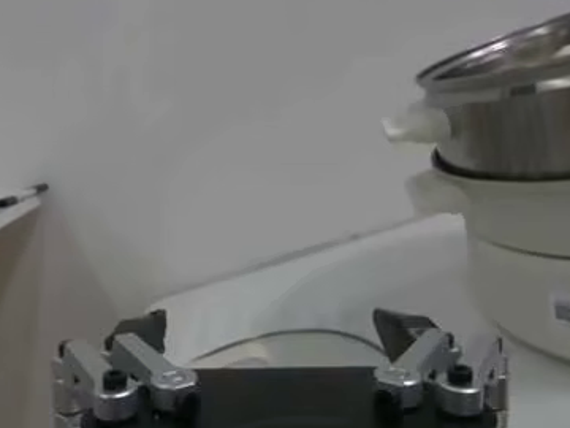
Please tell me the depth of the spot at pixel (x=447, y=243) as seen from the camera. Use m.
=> 0.655 metres
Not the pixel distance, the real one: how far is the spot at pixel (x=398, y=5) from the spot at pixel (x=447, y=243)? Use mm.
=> 308 millimetres
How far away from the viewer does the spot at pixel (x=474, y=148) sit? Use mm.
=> 374 millimetres
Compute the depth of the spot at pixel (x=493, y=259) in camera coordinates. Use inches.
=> 16.1 inches
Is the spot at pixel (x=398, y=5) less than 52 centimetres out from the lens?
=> Nope
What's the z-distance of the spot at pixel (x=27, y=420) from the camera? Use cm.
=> 87.7 centimetres
